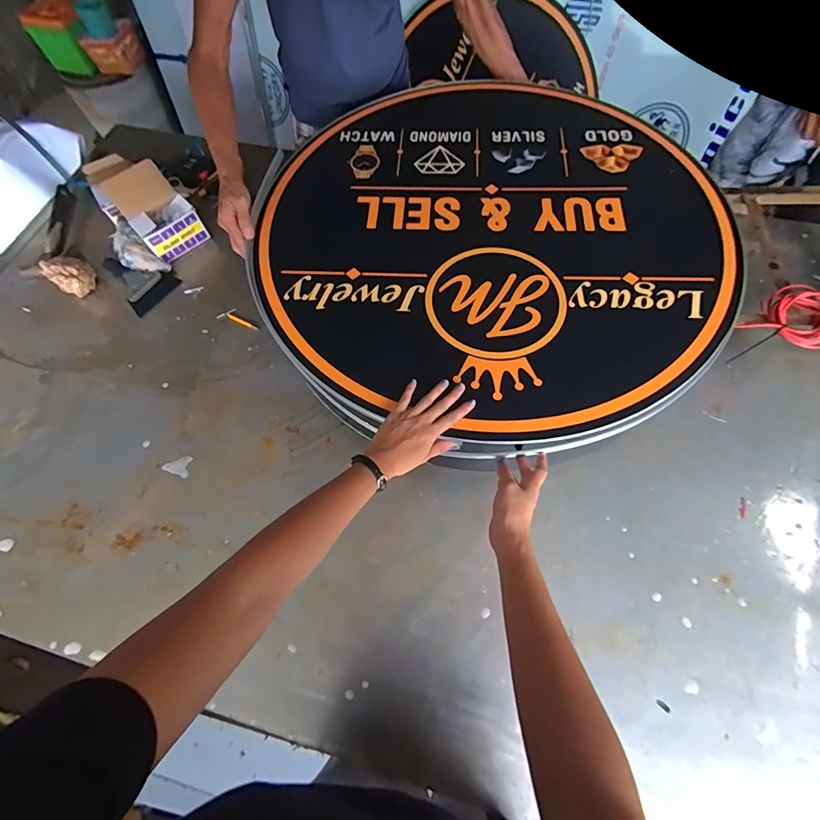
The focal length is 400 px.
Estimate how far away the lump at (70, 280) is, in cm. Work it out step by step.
Edge pixels: (41, 259), (94, 290)
Actual size ≈ 13.8 cm
Size in pixels = √((94 - 41)² + (290 - 259)²) = 61 px
Distance = focal length · actual size / size in pixels = 400 · 13.8 / 61 = 90.5 cm
